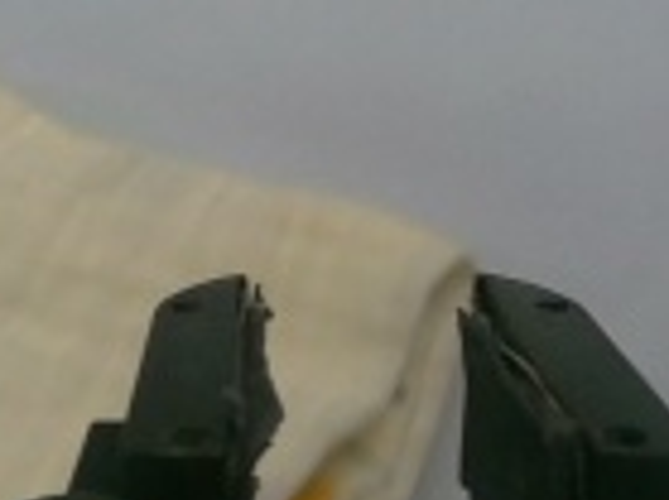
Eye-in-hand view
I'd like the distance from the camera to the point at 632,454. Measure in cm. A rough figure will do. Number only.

7

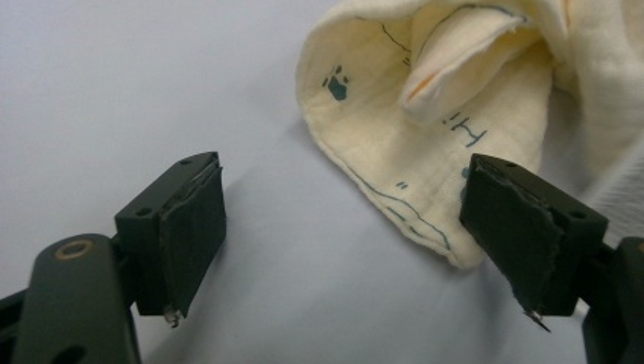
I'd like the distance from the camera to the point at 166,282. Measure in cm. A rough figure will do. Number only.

6

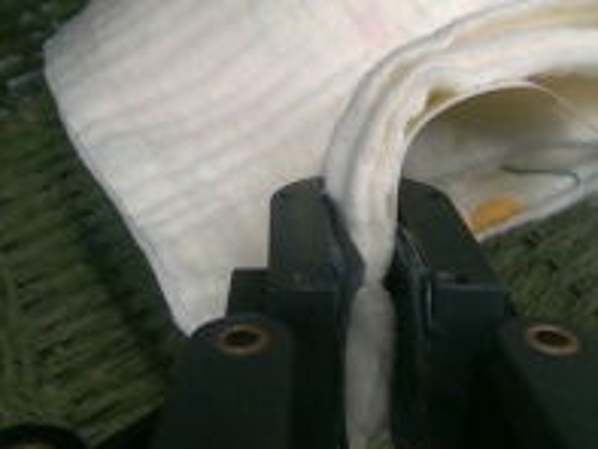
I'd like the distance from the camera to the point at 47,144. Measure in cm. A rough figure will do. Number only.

26

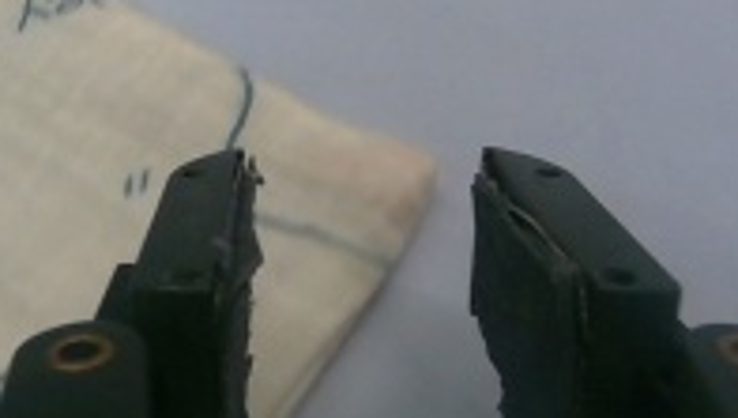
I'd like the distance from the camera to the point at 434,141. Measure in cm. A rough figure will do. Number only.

15

